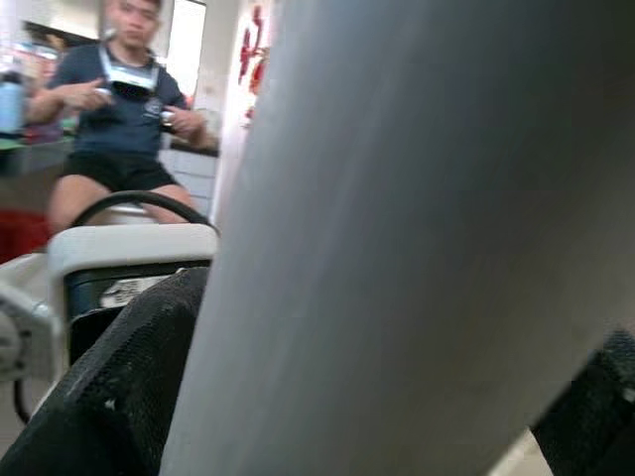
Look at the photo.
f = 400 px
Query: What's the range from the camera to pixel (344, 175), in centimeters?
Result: The camera is 4.1 cm from pixel (344, 175).
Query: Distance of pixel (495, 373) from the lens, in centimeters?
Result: 4.9 cm or so.
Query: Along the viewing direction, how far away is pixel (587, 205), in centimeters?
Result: The depth is 4.0 cm.
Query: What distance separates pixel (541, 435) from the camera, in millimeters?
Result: Maybe 69 mm.
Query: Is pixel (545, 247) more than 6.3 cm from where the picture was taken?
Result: no
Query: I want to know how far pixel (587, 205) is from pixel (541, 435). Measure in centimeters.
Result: Straight line: 4.9 cm.
